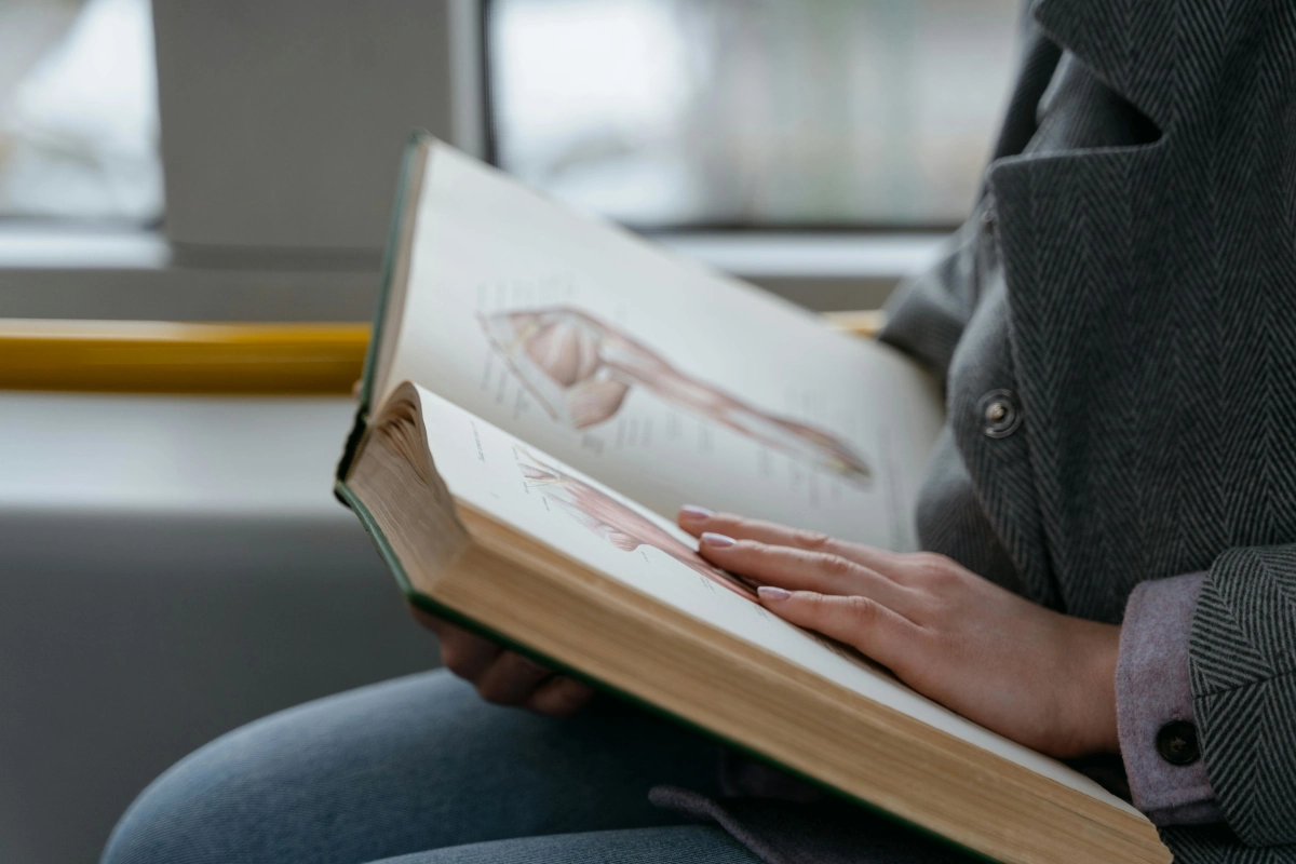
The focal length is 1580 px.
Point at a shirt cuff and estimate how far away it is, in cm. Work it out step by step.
Position in the image: (1162, 705)
Edge pixels: (1155, 580), (1171, 824)
Size in pixels = √((1171 − 1155)² + (824 − 580)²) = 245 px
Real size ≈ 8.5 cm
Distance = focal length × real size / size in pixels = 1580 × 8.5 / 245 = 54.8 cm
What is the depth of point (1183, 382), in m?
0.615
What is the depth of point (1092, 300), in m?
0.631
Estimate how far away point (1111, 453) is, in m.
0.623
